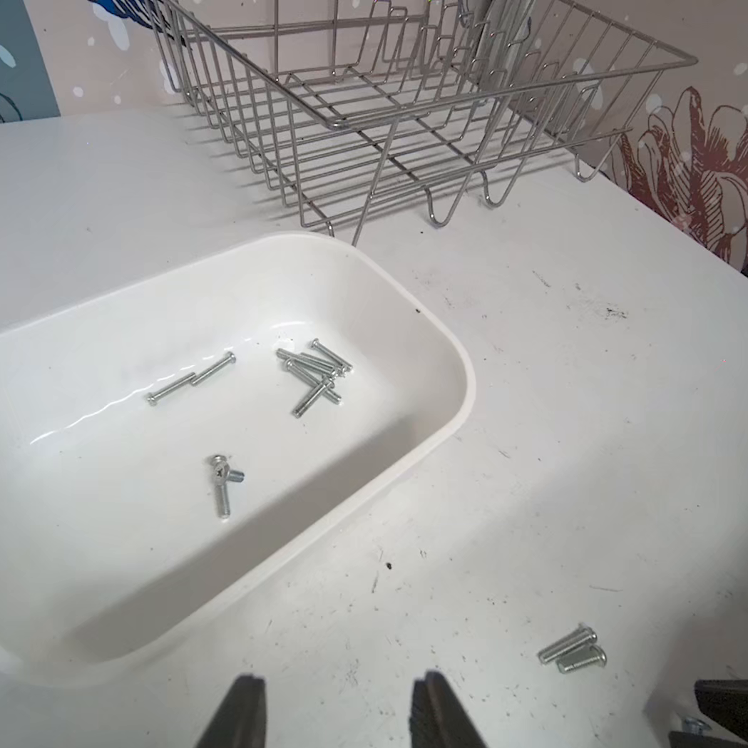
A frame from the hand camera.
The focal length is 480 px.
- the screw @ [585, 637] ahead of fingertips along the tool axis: 11 centimetres
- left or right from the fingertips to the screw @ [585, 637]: Right
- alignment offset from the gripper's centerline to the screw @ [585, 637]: Right 13 centimetres and down 12 centimetres
